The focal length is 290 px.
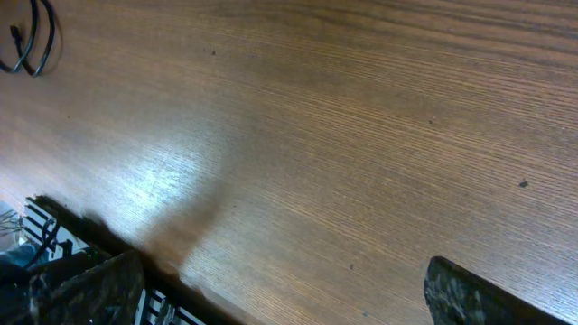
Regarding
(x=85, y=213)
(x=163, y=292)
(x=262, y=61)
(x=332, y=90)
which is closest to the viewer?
(x=332, y=90)

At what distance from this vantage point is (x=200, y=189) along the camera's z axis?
1.106 ft

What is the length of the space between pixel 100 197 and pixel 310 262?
32.5 cm

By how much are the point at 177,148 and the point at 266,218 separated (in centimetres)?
14.2

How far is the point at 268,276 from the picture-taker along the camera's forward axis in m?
0.302

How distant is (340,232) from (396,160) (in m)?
0.082

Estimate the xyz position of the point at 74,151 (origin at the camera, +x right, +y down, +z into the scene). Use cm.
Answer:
(-32.3, -1.6, 44.3)

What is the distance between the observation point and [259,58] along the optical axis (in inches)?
11.65

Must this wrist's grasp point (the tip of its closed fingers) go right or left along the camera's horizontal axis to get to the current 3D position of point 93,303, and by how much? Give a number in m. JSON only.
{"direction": "left", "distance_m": 0.047}

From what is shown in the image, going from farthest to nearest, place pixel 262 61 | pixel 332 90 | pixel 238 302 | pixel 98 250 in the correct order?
pixel 98 250
pixel 238 302
pixel 262 61
pixel 332 90

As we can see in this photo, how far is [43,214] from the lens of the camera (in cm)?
44.8

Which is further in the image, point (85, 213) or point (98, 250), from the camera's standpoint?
point (85, 213)

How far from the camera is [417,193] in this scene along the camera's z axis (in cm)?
23.7

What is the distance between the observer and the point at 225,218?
32.3cm

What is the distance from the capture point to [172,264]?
362mm

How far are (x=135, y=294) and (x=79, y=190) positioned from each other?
0.443 metres

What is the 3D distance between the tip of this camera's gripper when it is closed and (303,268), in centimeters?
20.3

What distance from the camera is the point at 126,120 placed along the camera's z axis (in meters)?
0.388

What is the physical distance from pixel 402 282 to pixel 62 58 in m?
0.550

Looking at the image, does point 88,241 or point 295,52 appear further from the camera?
point 88,241

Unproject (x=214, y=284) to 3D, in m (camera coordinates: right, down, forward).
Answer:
(-0.082, 0.141, 0.334)

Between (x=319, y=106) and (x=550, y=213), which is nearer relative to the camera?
(x=550, y=213)

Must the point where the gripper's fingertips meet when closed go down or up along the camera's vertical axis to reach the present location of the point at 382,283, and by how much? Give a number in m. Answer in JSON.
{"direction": "down", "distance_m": 0.070}

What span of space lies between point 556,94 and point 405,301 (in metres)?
0.190

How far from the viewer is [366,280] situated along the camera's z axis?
0.258m

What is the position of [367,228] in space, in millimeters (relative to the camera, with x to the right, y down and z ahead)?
(71, 59, 256)

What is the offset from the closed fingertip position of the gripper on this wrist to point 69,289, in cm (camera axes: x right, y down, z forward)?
(-4.9, -0.6, -2.9)
